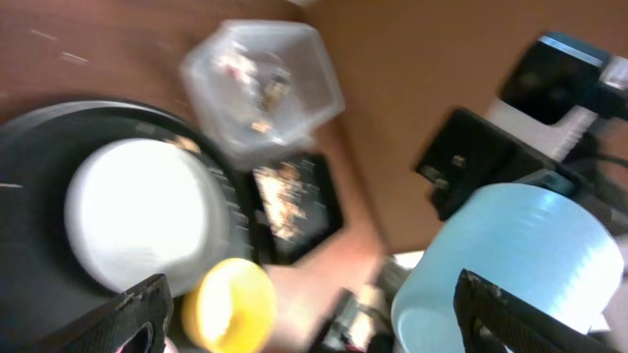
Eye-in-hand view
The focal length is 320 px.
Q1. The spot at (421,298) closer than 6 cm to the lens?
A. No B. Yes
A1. A. No

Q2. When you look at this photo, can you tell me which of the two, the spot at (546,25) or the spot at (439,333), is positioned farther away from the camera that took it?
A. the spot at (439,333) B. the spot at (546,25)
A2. B. the spot at (546,25)

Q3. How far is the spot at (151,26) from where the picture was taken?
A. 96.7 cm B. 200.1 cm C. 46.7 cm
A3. C. 46.7 cm

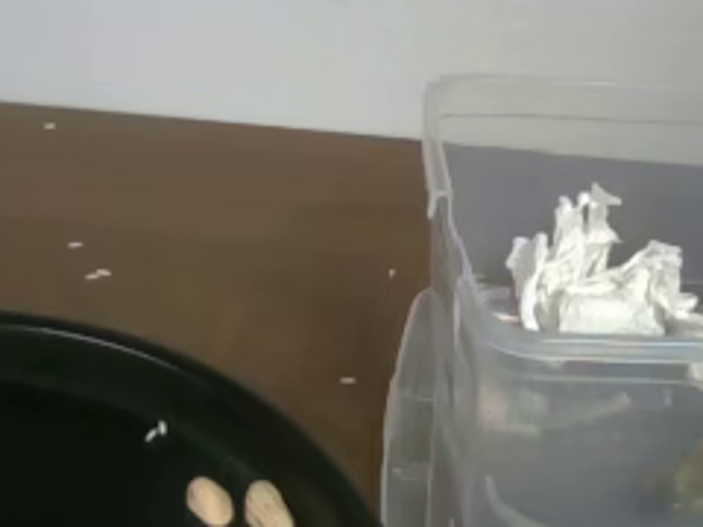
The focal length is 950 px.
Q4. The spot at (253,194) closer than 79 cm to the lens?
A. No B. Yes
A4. B. Yes

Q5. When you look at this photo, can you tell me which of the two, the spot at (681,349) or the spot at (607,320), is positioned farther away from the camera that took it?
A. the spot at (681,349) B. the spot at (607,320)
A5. B. the spot at (607,320)

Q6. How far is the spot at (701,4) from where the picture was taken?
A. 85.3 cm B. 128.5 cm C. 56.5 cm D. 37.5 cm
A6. C. 56.5 cm

